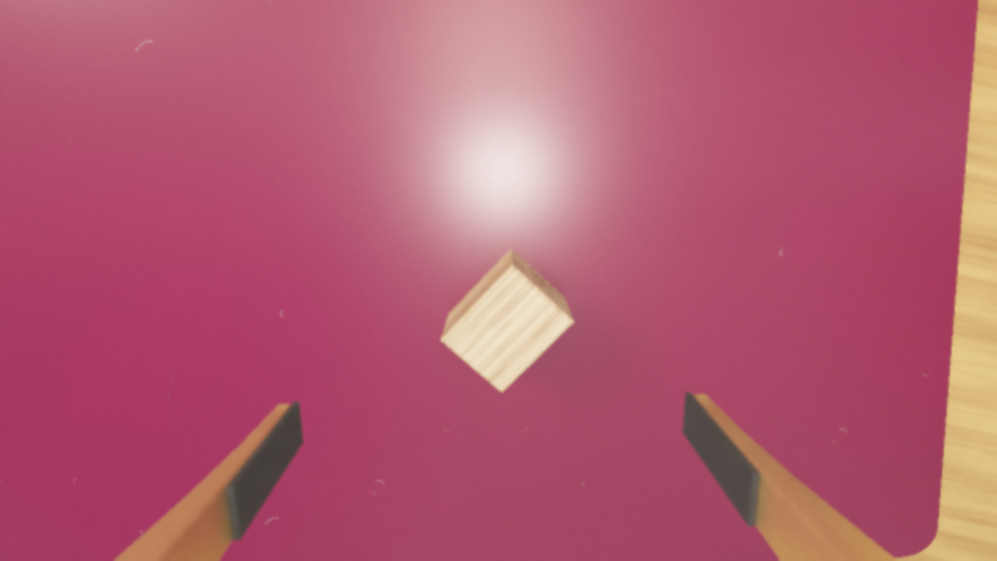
<question>Work out how far left or right the block is from the claw. Measure in centimetres.</question>
<answer>right by 0.5 centimetres</answer>
<question>The point at <307, 555>, left or right of the fingertips, and how much in centimetres?</question>
<answer>left by 8.3 centimetres</answer>
<question>What's the distance from the claw tips to the point at <848, 231> in centimetres?</question>
<answer>16.7 centimetres</answer>
<question>Tell me which way, left or right, the TCP should go for the point at <653, 198>.</question>
<answer>right</answer>
